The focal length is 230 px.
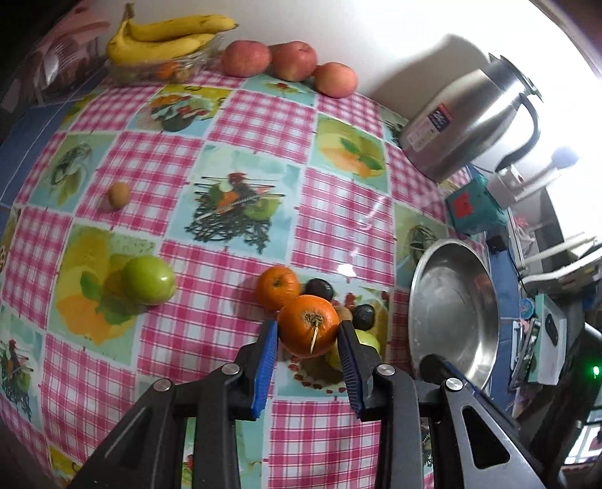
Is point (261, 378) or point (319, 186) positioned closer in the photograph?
point (261, 378)

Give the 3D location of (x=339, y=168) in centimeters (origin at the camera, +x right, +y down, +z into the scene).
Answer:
(4.4, -12.1, 27.1)

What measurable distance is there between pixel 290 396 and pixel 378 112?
18.40 inches

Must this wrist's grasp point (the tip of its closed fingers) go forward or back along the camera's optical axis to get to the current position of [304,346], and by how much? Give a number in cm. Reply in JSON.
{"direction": "back", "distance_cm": 1.9}

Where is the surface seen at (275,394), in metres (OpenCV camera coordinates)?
(-0.026, 0.114, 0.180)

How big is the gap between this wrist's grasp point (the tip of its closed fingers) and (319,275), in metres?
0.098

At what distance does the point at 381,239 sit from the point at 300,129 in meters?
0.177

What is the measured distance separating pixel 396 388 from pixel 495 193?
0.344 m

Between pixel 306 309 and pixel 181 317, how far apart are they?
0.120 metres

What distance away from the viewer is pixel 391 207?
285 millimetres

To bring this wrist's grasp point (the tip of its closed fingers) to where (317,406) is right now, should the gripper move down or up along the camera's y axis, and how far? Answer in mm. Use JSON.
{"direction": "down", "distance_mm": 98}

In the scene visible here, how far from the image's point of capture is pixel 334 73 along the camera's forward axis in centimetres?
27.4

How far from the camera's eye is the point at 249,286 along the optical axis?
0.653ft

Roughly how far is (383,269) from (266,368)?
203 mm

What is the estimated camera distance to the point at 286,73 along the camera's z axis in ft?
0.918

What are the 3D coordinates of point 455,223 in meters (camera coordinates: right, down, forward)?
(0.254, -0.071, 0.328)

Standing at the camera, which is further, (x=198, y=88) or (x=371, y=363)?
(x=198, y=88)

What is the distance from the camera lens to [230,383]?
0.067 metres

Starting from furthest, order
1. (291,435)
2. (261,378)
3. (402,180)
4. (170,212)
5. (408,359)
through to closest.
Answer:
(402,180)
(408,359)
(170,212)
(291,435)
(261,378)

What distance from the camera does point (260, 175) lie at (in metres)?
0.232

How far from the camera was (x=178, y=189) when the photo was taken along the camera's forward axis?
0.651 feet

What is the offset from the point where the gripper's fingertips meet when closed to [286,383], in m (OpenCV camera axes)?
(-0.016, 0.070, 0.055)

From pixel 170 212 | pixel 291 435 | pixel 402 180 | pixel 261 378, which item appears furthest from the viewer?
pixel 402 180

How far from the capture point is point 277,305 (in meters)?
0.179

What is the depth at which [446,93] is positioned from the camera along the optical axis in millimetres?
226

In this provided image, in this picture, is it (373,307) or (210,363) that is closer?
(210,363)

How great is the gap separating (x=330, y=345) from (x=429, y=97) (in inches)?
19.66
